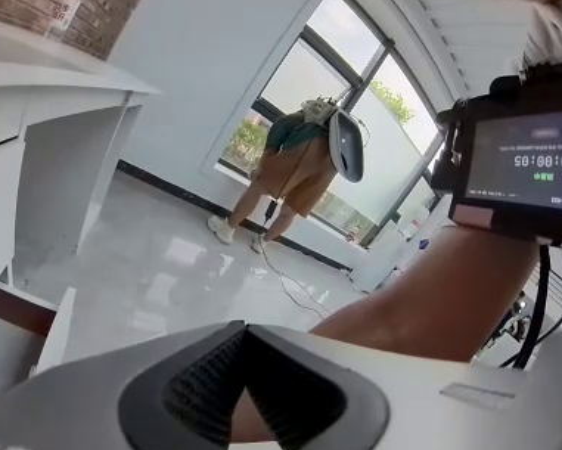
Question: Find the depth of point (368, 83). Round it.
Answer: About 7 ft.

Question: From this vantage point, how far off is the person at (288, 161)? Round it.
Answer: Maybe 5 ft.

